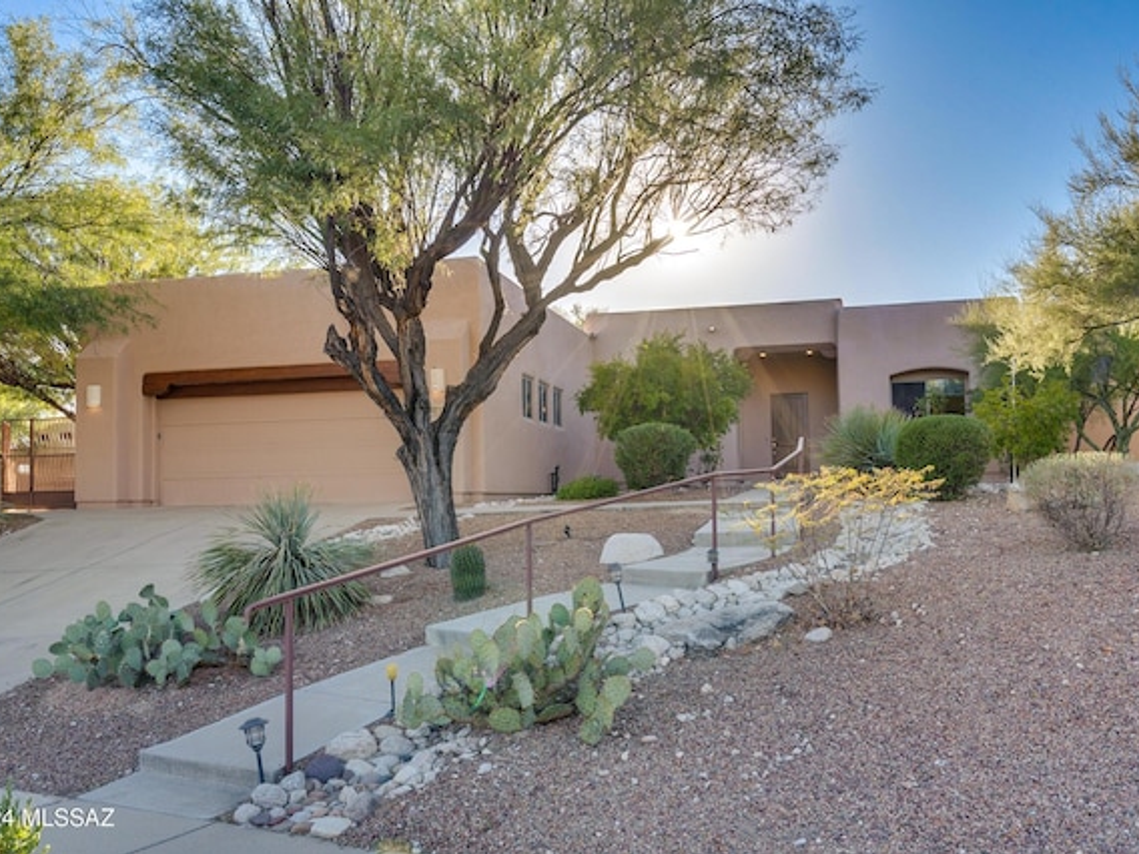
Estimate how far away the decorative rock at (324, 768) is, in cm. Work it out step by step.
Edge pixels: (303, 767), (345, 767)
Physical span ≈ 20.3 cm
Apparent span = 345 - 303 = 42 px
Focal length ≈ 980 px
Distance from the camera = focal length · physical span / apparent span = 980 · 20.3 / 42 = 473.7 cm
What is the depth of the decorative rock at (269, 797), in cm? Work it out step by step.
Edge pixels: (250, 794), (288, 798)
Physical span ≈ 17.7 cm
Apparent span = √((288 - 250)² + (798 - 794)²) = 38 px
Distance from the camera = focal length · physical span / apparent span = 980 · 17.7 / 38 = 456.5 cm
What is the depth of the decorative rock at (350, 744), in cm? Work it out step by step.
Edge pixels: (324, 748), (377, 742)
Physical span ≈ 26.9 cm
Apparent span = √((377 - 324)² + (748 - 742)²) = 53 px
Distance from the camera = focal length · physical span / apparent span = 980 · 26.9 / 53 = 497.4 cm
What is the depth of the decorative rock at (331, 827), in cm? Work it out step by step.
Edge pixels: (311, 824), (351, 826)
Physical span ≈ 17.3 cm
Apparent span = √((351 - 311)² + (826 - 824)²) = 40 px
Distance from the camera = focal length · physical span / apparent span = 980 · 17.3 / 40 = 423.9 cm
